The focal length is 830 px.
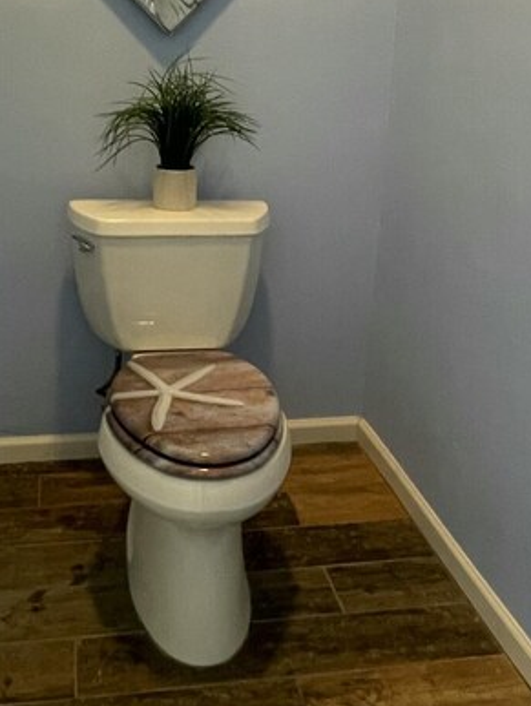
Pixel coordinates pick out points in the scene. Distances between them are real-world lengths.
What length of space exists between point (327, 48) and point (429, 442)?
0.98m

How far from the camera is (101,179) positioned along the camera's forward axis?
197cm

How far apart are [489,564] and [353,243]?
2.77ft

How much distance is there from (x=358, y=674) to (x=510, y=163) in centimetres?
101

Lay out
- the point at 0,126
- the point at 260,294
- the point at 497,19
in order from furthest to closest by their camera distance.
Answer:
the point at 260,294
the point at 0,126
the point at 497,19

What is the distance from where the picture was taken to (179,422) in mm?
1549

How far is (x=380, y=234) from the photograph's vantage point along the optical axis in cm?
220

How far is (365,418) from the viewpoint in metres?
2.41

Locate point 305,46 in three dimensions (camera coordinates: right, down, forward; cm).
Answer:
(10, -75, 197)

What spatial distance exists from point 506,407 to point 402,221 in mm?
591

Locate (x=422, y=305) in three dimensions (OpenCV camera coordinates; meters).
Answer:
(0.37, -0.12, 2.01)

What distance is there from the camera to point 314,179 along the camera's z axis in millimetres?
2110

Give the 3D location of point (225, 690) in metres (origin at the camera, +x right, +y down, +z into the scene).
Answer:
(-0.08, 0.61, 1.63)

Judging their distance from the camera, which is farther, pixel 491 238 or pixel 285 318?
pixel 285 318

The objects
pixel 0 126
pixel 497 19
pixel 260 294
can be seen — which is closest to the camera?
pixel 497 19

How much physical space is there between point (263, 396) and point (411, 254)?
0.62 metres

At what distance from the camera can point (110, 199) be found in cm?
197

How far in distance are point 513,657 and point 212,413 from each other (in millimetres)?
755

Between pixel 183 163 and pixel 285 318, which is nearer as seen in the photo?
pixel 183 163

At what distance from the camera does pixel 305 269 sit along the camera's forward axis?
2.20 metres

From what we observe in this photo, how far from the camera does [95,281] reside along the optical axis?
1857 millimetres

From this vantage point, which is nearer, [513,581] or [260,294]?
[513,581]

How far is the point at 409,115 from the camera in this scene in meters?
1.98
